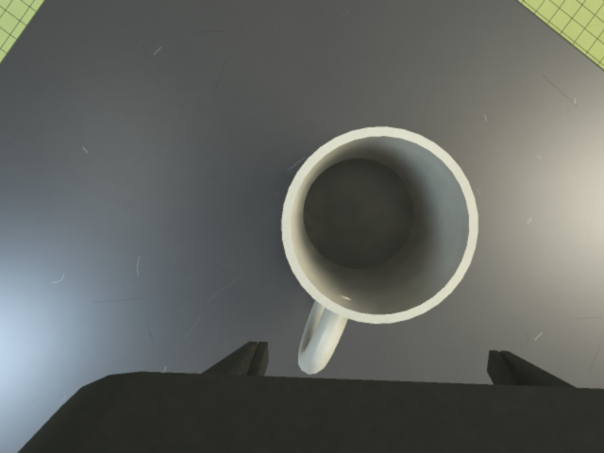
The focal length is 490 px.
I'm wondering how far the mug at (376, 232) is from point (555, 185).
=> 10.3 centimetres
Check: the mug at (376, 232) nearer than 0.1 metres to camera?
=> nope
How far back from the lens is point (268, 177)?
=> 26.6 centimetres
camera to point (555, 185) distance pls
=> 25.9 centimetres
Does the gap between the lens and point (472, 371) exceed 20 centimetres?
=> yep
